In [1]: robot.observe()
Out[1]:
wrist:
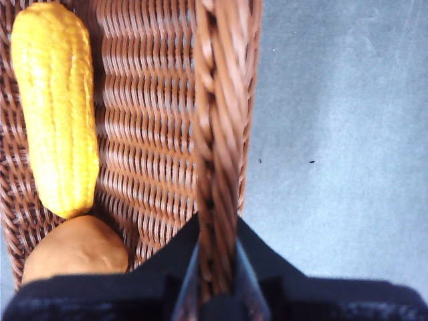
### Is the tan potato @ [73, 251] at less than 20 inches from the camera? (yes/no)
Yes

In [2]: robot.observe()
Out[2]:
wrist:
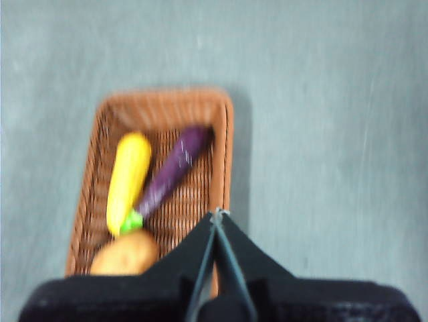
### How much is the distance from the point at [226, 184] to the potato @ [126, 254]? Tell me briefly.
roughly 5.5 inches

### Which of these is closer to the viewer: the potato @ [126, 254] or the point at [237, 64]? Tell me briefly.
The potato @ [126, 254], it seems.

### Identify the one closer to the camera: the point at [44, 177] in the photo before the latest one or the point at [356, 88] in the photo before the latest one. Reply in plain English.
The point at [44, 177] in the photo before the latest one, I think.

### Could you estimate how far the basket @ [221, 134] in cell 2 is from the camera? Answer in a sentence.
It's roughly 15.5 inches from the lens.

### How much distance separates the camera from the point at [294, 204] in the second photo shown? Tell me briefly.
16.1 inches.

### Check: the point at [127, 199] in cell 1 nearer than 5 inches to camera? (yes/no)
No

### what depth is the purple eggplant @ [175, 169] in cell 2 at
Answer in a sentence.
The camera is 15.2 inches from the purple eggplant @ [175, 169] in cell 2.

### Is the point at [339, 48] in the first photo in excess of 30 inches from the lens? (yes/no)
No

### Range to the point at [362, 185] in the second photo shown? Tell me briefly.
Roughly 15.9 inches from the viewpoint.

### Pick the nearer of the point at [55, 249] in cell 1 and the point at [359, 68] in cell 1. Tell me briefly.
The point at [55, 249] in cell 1.

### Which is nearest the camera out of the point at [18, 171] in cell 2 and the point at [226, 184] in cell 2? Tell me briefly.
The point at [226, 184] in cell 2.

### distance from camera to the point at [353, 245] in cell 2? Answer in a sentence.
Its depth is about 15.0 inches.

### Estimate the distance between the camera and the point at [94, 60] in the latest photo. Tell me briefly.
20.9 inches from the camera.

